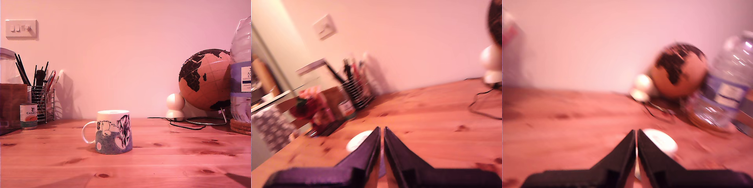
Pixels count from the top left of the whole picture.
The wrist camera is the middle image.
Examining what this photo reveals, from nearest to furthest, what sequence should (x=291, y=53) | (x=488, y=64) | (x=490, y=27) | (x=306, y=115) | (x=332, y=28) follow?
1. (x=490, y=27)
2. (x=488, y=64)
3. (x=306, y=115)
4. (x=332, y=28)
5. (x=291, y=53)

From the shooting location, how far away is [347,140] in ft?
2.090

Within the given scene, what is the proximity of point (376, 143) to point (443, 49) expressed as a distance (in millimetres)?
670

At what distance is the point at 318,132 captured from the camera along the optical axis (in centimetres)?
81.5

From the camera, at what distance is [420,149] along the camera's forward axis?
43.2 cm

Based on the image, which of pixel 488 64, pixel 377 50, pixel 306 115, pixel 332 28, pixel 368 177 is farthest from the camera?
pixel 332 28

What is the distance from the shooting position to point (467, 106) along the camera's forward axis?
1.704 ft

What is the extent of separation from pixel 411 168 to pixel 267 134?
1263 millimetres

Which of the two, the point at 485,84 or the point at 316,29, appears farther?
the point at 316,29

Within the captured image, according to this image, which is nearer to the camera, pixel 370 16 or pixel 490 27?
pixel 490 27

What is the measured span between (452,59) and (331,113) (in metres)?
0.590

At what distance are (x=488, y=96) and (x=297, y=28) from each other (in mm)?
1087

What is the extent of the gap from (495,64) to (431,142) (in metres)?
0.309

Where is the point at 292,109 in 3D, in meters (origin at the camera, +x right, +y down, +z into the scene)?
(-0.380, 0.066, 0.784)

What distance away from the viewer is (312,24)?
1.014m

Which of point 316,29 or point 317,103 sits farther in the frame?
point 316,29

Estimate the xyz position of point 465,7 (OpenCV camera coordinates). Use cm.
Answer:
(28.1, -28.4, 58.4)

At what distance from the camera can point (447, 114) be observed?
52.4 centimetres

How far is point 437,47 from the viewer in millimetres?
698

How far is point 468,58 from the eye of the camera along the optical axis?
0.657 m

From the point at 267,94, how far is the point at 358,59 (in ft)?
5.775

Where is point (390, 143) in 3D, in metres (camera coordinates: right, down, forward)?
(0.007, 0.028, 0.101)

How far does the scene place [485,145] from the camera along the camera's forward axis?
1.186 feet
